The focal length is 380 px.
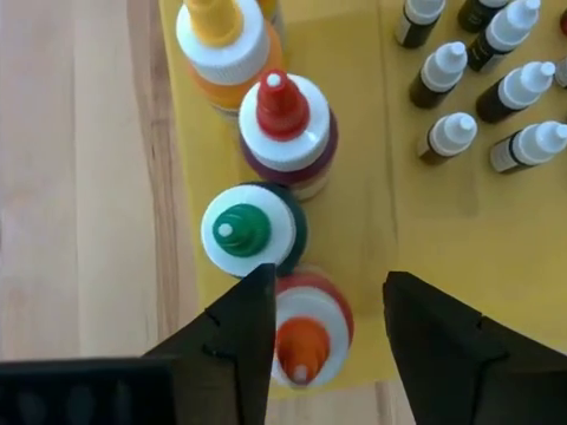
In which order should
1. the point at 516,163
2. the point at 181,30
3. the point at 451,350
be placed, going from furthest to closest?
the point at 516,163 > the point at 181,30 > the point at 451,350

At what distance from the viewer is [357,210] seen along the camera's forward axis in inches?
8.06

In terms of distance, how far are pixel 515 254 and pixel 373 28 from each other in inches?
5.70

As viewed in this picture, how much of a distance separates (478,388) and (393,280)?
0.124 feet

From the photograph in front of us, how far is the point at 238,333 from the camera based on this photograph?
6.5 cm

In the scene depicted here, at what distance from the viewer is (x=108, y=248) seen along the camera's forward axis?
21.4 centimetres

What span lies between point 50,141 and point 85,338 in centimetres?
11.2

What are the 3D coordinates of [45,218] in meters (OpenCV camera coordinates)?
(-0.133, 0.004, 0.218)

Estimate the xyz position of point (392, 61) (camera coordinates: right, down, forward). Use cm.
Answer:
(6.0, -8.3, 20.8)

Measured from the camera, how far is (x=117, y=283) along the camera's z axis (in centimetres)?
21.3

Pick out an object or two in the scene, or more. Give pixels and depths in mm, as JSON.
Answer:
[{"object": "orange-tipped bottle", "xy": [305, 337], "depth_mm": 107}]

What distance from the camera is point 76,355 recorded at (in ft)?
0.696

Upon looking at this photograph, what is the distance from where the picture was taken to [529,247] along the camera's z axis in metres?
0.196

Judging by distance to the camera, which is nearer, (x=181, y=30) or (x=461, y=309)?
(x=461, y=309)

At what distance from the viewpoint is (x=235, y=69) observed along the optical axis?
4.69 inches

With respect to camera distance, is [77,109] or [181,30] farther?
[77,109]

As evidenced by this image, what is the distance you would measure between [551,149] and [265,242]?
0.441 ft

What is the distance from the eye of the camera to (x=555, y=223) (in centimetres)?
19.6
